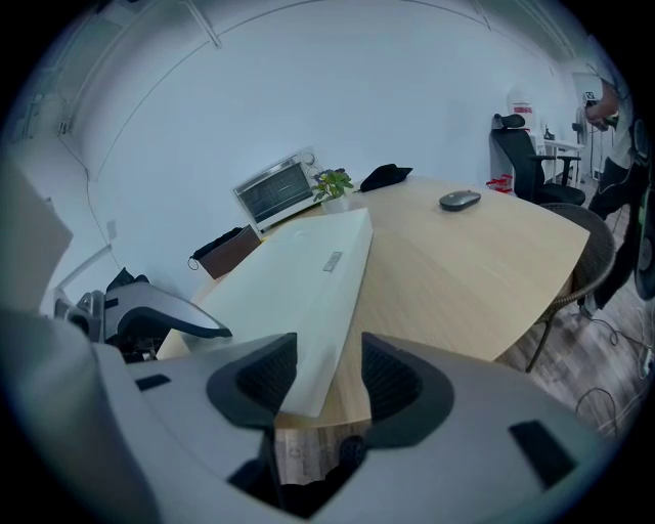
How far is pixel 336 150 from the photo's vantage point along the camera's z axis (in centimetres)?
79.9

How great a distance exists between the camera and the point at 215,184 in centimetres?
79.0

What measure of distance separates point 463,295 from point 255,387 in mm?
198

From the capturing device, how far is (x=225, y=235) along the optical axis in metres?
0.548

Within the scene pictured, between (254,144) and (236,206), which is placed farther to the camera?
(236,206)

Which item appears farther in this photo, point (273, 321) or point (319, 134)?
point (319, 134)

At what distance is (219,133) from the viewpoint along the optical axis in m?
0.640

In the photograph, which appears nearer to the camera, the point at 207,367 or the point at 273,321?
the point at 207,367

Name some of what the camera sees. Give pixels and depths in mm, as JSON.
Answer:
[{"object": "folder", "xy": [298, 271], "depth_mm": 172}, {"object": "plant", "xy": [331, 184], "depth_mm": 396}, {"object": "mouse", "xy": [460, 200], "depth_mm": 247}, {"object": "small oven-like appliance", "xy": [273, 190], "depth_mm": 653}]

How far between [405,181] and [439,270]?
53.6 centimetres

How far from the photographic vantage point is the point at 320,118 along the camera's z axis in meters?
0.691

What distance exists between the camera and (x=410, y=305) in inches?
6.05

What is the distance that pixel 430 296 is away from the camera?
15.1 centimetres

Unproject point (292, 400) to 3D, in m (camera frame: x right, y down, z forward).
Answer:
(-0.027, 0.109, 0.092)

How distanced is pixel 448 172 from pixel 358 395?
145.6 centimetres

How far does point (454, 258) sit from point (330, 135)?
0.930 meters

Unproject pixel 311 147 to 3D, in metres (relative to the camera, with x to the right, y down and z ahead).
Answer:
(-0.067, -0.482, 0.580)

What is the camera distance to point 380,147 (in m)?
0.808
